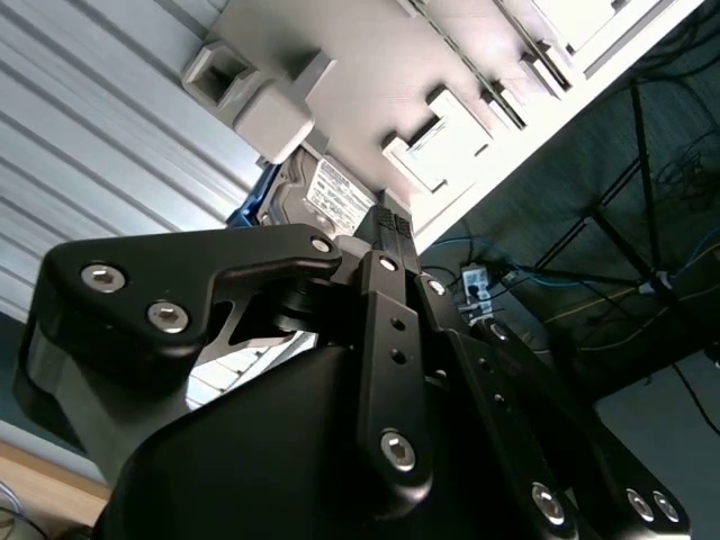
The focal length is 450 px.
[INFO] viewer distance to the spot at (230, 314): 10 cm
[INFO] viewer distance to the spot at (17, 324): 47 cm
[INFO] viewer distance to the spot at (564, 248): 130 cm
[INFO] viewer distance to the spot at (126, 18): 31 cm
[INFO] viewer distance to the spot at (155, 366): 7 cm
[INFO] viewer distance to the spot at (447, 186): 35 cm
